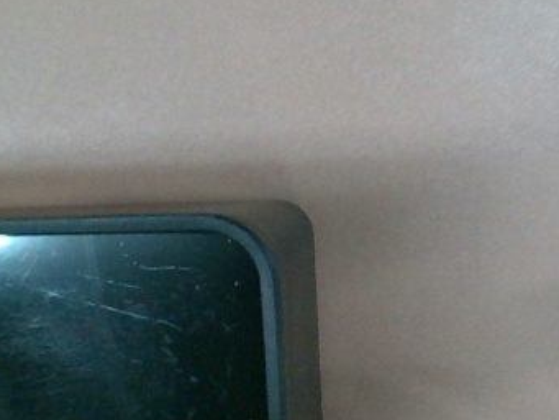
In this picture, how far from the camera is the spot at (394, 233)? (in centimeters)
22.2 centimeters.
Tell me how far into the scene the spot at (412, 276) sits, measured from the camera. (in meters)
0.222 meters.
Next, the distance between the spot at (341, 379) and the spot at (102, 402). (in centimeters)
8.6 centimeters.
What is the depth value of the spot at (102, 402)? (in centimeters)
23.0 centimeters.
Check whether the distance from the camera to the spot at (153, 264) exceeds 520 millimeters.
No.
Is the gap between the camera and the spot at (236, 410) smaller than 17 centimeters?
No.
